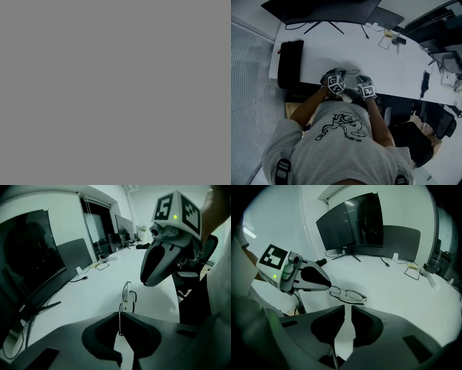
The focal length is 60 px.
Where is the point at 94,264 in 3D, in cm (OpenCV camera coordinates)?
(-20.5, -12.0, 59.0)

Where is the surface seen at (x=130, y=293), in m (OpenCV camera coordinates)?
(0.054, 0.056, 0.218)

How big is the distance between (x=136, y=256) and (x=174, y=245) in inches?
19.27

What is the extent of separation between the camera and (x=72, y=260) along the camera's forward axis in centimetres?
42.4

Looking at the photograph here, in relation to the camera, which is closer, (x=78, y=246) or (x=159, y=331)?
(x=159, y=331)

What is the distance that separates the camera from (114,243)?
85.4cm

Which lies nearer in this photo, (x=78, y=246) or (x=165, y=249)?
(x=165, y=249)

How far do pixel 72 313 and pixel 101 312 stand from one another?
0.12m

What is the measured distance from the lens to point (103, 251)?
1.21 meters

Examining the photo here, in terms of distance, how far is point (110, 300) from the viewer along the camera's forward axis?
8.36 inches

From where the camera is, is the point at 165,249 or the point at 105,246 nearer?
the point at 165,249

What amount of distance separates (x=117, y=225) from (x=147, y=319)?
0.94m

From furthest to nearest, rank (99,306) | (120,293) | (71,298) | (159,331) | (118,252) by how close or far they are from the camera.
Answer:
(118,252) > (71,298) > (120,293) > (99,306) > (159,331)

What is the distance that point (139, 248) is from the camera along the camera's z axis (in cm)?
76.8

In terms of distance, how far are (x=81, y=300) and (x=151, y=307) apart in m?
0.27

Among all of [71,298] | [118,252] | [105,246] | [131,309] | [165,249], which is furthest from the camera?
[105,246]

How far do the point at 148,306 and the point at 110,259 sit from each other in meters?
0.52

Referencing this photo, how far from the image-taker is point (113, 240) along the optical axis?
828mm

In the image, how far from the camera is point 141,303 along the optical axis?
0.568ft

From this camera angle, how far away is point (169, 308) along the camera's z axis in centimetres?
13.3

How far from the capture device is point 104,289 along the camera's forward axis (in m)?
0.27

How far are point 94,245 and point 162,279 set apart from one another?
116.1cm

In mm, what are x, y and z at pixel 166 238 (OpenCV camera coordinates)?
(101, -82, 97)
